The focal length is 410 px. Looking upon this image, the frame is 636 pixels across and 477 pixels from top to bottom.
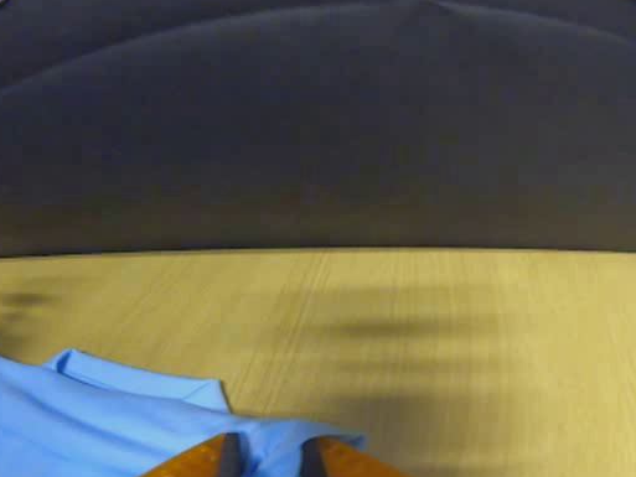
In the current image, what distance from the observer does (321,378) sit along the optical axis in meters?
0.245

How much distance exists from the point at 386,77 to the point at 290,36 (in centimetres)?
6.5

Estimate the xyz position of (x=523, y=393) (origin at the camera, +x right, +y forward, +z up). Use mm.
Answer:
(134, 208, -104)

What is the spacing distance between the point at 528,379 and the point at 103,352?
0.334 metres

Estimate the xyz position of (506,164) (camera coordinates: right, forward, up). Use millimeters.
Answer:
(141, 268, 65)

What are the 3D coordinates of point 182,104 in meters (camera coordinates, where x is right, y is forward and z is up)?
(-0.090, 0.252, 0.109)

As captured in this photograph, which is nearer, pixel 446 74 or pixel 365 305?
pixel 446 74

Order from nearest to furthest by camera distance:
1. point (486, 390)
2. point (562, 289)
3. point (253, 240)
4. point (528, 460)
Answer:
point (528, 460), point (486, 390), point (562, 289), point (253, 240)

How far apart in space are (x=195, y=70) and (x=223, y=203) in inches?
5.72

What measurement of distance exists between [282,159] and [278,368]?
0.173 metres

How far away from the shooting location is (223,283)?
36.5 centimetres

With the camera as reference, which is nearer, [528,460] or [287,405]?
[528,460]

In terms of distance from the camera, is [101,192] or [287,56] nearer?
[287,56]

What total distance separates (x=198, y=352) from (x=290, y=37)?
259mm

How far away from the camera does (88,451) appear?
0.179 m

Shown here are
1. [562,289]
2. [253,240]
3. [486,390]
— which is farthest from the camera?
[253,240]

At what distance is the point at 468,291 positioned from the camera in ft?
0.999

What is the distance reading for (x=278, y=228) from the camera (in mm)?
366

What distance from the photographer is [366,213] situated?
0.335 meters

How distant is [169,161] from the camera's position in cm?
29.9

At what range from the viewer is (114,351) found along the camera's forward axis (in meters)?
0.291

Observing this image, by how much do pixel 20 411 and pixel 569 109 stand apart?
17.90 inches

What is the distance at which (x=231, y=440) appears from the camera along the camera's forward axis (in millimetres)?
125
